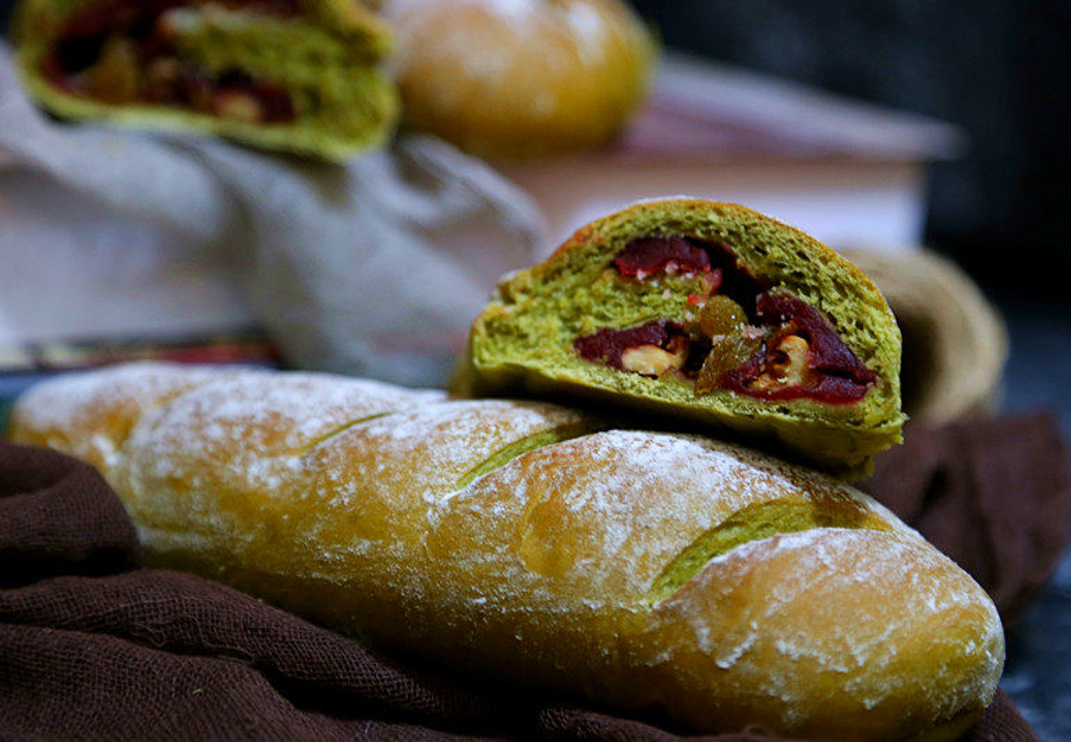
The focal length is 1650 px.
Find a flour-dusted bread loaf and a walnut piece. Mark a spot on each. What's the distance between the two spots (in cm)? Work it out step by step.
Flour-dusted bread loaf: pixel (542, 546), depth ≈ 32.3 cm
Walnut piece: pixel (651, 359), depth ≈ 34.4 cm
Gap across the image ≈ 4.3 cm
Depth gap = 34.4 − 32.3 = 2.1 cm
Distance = √(gap across the image² + depth gap²) = √(4.3² + 2.1²) = 4.8 cm
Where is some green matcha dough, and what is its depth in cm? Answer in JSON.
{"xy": [701, 333], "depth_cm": 34.1}
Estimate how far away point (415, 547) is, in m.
0.33
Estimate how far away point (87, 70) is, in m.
0.51
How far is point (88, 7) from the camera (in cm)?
49.7
